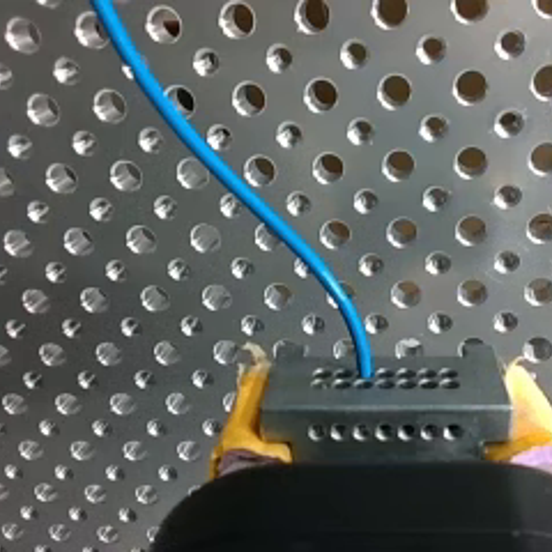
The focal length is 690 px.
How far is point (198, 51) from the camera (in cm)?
18.7
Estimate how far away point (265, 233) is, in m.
0.211
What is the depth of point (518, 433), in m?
0.115
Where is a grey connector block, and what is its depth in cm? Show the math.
Location: (419, 415)
Opposite edges: (263, 406), (509, 402)
Apparent span = √((509 - 263)² + (406 - 402)²) = 246 px
Physical span ≈ 4.0 cm
Depth = focal length × physical span / apparent span = 690 × 4.0 / 246 = 11.2 cm
